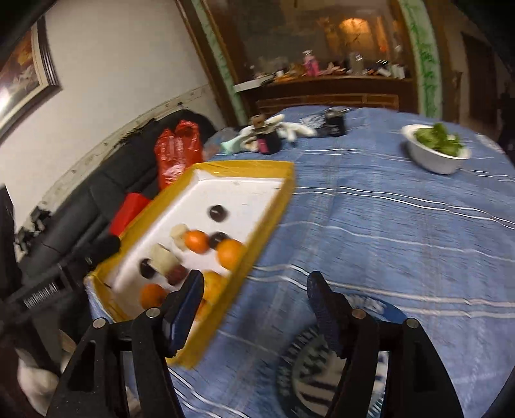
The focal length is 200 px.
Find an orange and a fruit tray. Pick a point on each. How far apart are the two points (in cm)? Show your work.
Orange: at (229, 250), depth ≈ 21.7 cm
Fruit tray: at (254, 192), depth ≈ 33.0 cm
Offset across the image ≈ 8.6 cm
Depth offset = 33.0 - 21.7 = 11.3 cm
Distance = √(offset across the image² + depth offset²) = √(8.6² + 11.3²) = 14.2 cm
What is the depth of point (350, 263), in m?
0.19
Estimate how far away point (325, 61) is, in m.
0.90
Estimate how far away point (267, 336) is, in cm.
16.2
